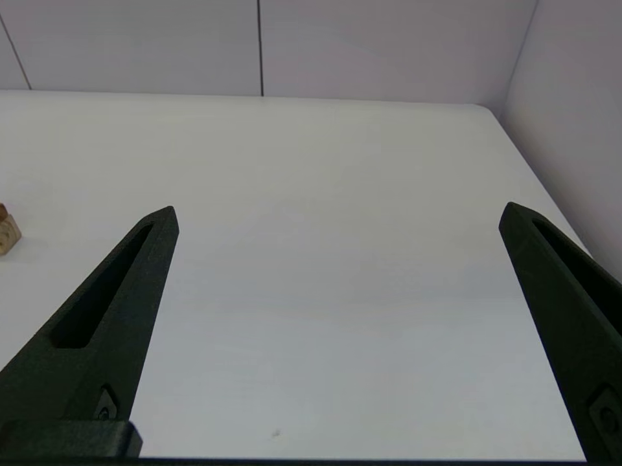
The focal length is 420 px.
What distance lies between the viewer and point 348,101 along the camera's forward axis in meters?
0.653

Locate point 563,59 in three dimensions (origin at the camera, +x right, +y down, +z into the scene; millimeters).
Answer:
(301, -207, 507)

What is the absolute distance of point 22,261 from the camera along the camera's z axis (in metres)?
0.361

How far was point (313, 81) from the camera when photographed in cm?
64.5

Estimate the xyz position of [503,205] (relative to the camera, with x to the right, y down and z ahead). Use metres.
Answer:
(0.200, -0.029, 0.441)

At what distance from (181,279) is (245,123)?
0.311m

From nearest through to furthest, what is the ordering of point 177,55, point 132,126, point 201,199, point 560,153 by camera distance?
point 201,199 → point 560,153 → point 132,126 → point 177,55

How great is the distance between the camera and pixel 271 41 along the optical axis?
0.609m

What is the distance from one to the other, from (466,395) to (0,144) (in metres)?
0.610

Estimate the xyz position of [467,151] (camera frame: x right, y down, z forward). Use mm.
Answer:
(197, -104, 534)

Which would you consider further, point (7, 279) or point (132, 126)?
point (132, 126)

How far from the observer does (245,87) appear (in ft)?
2.146

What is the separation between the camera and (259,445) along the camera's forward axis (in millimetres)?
242

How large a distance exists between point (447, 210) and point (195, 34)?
44.3 centimetres

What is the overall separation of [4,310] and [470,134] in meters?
0.555

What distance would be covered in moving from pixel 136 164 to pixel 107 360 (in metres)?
0.465

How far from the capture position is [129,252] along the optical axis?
0.098 meters

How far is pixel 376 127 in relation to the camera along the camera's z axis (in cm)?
58.3

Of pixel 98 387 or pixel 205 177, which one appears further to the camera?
pixel 205 177

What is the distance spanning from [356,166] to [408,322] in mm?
235

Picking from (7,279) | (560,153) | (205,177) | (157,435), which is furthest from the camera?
(560,153)

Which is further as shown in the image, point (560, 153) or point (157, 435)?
point (560, 153)

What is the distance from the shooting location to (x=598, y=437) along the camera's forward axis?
0.269 feet
